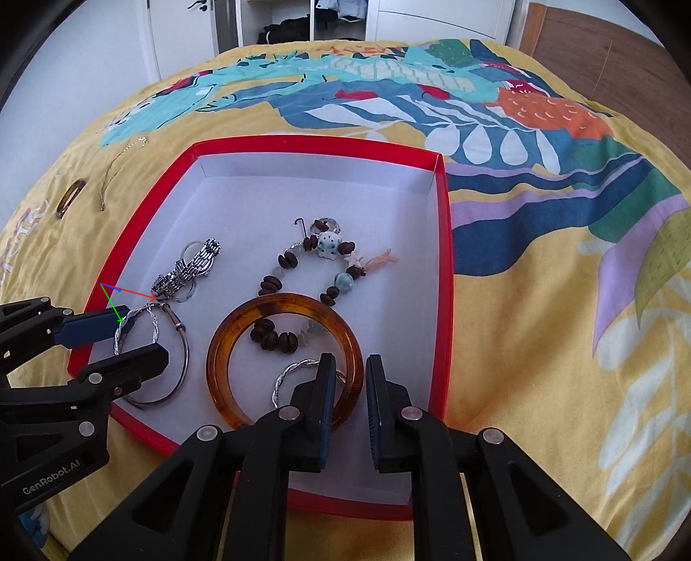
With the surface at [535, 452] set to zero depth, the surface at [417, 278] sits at 0.059 m.
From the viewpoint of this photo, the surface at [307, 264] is 0.156 m away.
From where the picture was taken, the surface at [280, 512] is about 0.044 m away.
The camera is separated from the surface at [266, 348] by 0.129 m.
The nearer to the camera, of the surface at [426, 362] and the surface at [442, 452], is the surface at [442, 452].
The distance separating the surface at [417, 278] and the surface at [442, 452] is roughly 0.105 m.
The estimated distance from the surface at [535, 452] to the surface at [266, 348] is 0.149 m.
